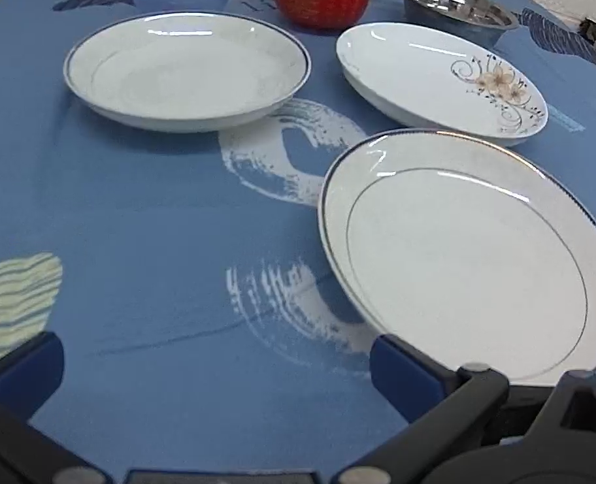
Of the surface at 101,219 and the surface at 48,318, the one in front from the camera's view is the surface at 48,318.
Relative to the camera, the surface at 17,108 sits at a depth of 12.1 in.
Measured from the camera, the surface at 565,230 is 10.6 in away.
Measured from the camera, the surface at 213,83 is 13.5 in away.
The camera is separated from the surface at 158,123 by 10.6 in.
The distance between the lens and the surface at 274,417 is 7.4 in.
